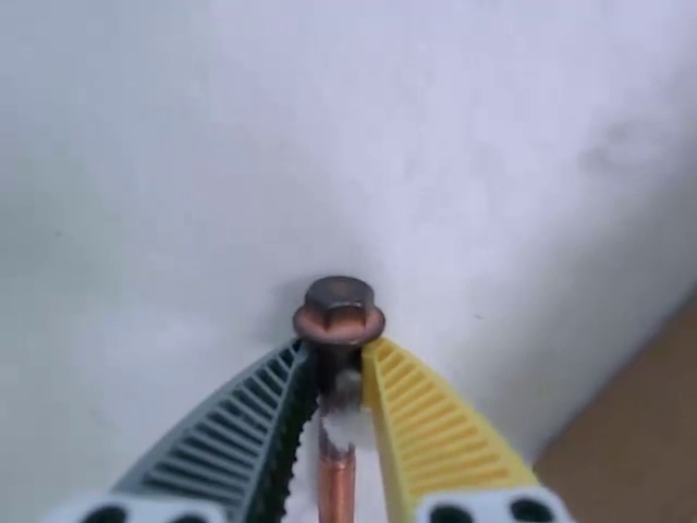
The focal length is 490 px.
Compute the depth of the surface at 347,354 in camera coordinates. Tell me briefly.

The estimated depth of the surface at 347,354 from the camera is 0.110m.

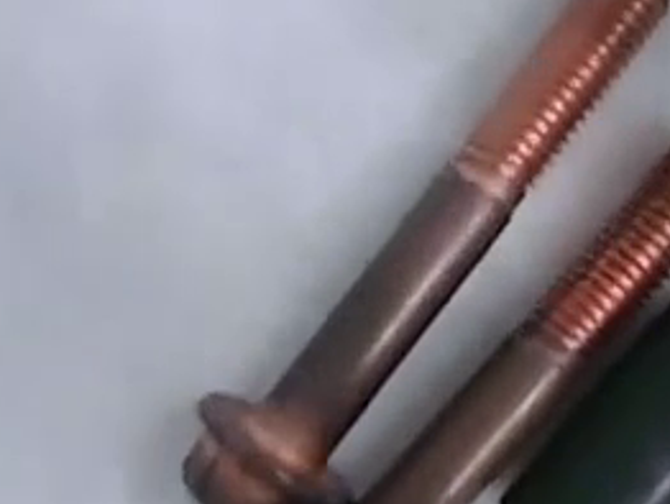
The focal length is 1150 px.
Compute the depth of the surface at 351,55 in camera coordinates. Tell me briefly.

The estimated depth of the surface at 351,55 from the camera is 0.138m.

